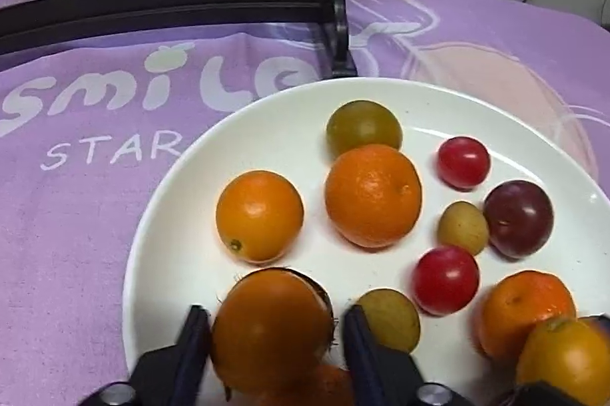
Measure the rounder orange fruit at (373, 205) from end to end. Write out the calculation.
Real size: about 4.5 cm
Edges: (373, 144), (373, 248)
Size in the image = 248 - 144 = 104 px
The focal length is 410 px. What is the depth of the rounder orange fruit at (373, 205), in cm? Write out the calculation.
Distance = focal length * real size / size in the image = 410 * 4.5 / 104 = 17.7 cm
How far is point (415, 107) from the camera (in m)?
0.226
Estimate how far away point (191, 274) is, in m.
0.168
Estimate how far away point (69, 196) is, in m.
0.200
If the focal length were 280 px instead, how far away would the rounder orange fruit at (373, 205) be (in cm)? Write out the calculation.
Distance = focal length * real size / size in the image = 280 * 4.5 / 104 = 12.1 cm
